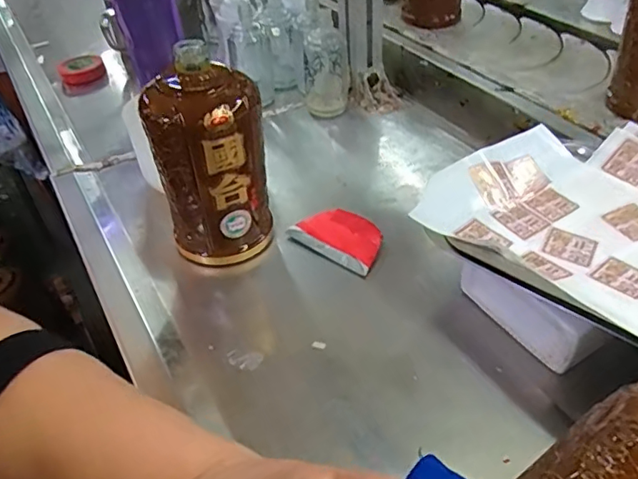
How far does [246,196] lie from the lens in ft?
1.51

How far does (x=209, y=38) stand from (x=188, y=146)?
534 mm

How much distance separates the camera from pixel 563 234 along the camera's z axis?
1.371ft

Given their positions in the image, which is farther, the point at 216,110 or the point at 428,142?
the point at 428,142

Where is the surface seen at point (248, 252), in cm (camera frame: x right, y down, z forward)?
(-6.4, 1.1, 49.4)

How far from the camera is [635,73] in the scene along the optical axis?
1.840 feet

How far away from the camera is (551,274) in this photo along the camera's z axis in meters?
0.38

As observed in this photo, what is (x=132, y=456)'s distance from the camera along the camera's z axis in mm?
228

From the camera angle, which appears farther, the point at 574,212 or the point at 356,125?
the point at 356,125

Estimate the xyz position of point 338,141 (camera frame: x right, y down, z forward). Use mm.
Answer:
(24, -120, 665)

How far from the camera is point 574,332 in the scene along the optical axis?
0.36 m

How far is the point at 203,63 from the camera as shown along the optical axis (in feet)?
1.36

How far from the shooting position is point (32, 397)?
0.25 m

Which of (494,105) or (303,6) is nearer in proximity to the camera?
(494,105)

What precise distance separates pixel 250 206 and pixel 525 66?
457mm

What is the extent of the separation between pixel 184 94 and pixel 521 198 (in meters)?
0.28

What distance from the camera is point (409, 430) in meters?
0.37

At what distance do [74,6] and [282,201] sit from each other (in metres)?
0.86

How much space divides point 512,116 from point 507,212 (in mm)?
230

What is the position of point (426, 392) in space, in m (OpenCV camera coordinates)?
(0.078, 0.110, 0.390)

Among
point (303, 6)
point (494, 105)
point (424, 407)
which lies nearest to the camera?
point (424, 407)

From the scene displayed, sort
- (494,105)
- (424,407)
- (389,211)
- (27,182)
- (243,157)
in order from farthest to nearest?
(27,182)
(494,105)
(389,211)
(243,157)
(424,407)

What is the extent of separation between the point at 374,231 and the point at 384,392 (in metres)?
0.16
